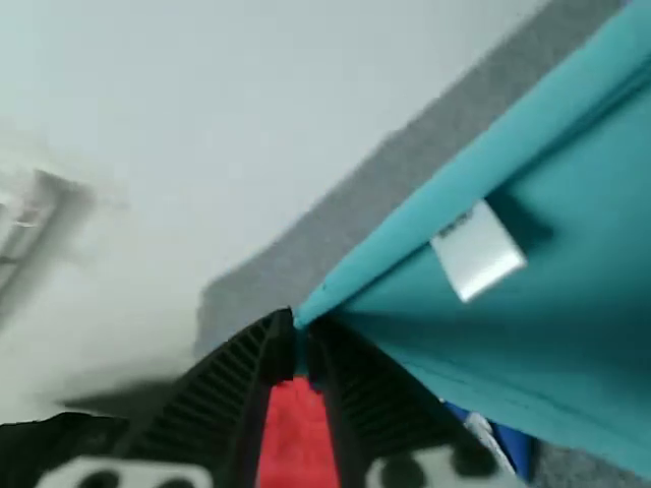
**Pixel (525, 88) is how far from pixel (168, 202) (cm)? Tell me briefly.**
Best guess: 38.8 centimetres.

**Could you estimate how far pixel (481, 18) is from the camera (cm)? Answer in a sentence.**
That's 44.1 centimetres.

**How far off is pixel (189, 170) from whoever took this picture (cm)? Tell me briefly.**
Close to 50.4 centimetres.

